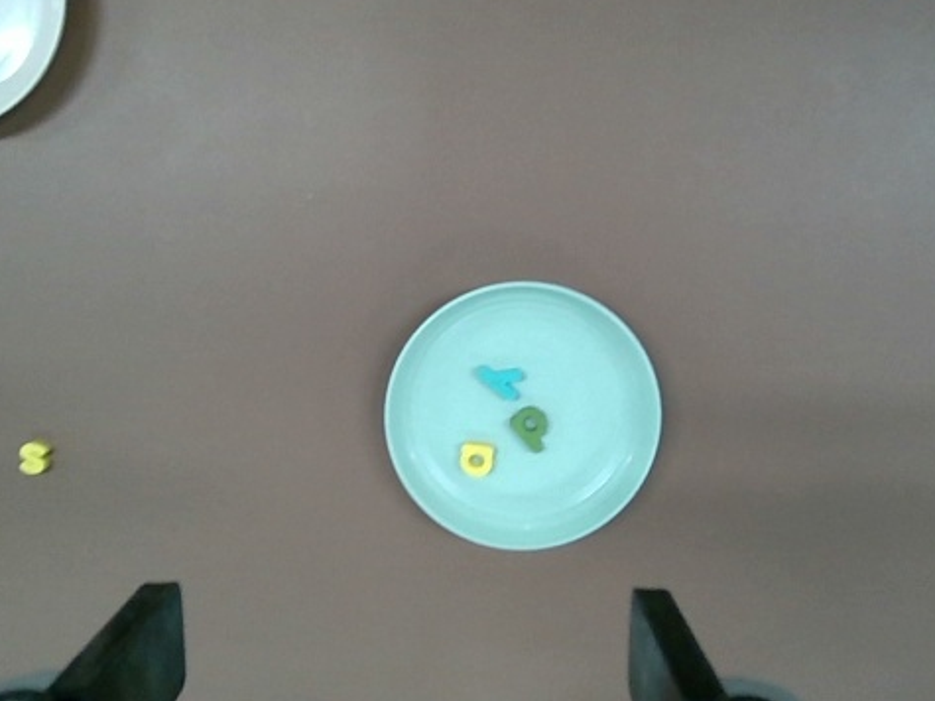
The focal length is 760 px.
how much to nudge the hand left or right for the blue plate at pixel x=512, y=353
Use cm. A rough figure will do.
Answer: 5 cm to the right
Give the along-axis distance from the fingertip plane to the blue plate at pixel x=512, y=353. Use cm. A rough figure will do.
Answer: 40 cm
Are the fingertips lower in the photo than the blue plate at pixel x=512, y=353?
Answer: yes
